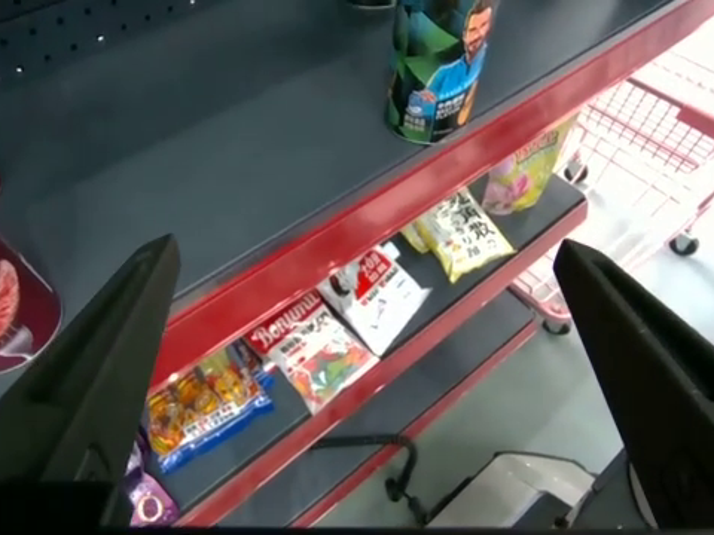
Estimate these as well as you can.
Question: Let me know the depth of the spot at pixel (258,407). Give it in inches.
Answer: In camera coordinates, the spot at pixel (258,407) has a depth of 26in.

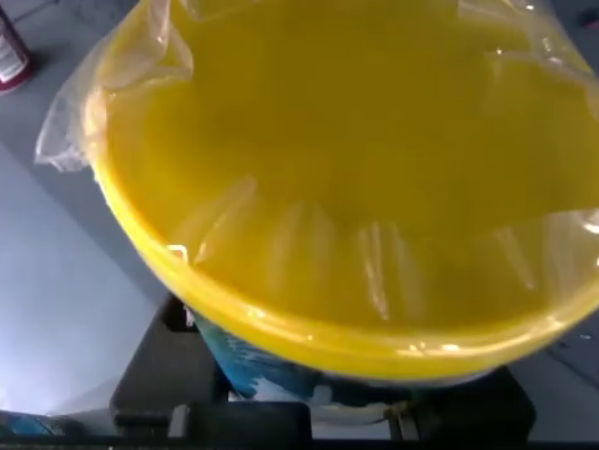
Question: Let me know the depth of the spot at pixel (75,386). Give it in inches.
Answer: In camera coordinates, the spot at pixel (75,386) has a depth of 10in.

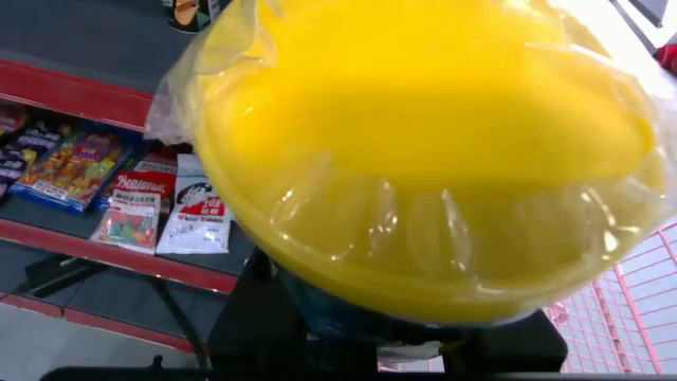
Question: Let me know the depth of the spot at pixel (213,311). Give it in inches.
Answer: In camera coordinates, the spot at pixel (213,311) has a depth of 40in.

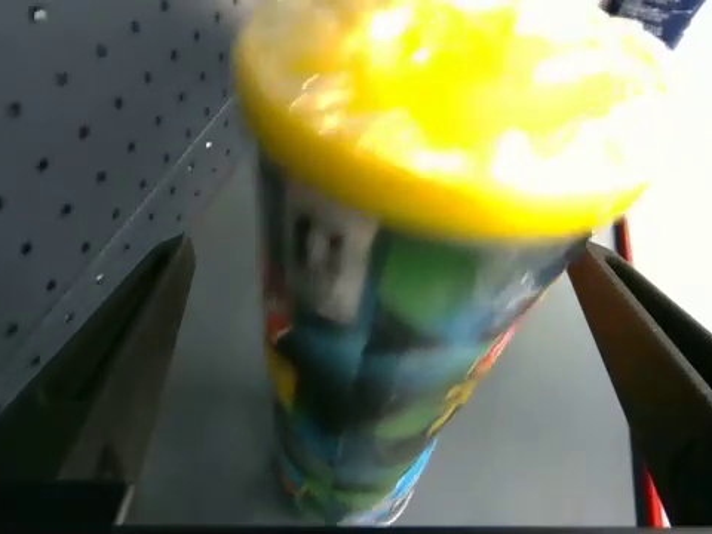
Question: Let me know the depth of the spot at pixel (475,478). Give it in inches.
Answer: In camera coordinates, the spot at pixel (475,478) has a depth of 9in.

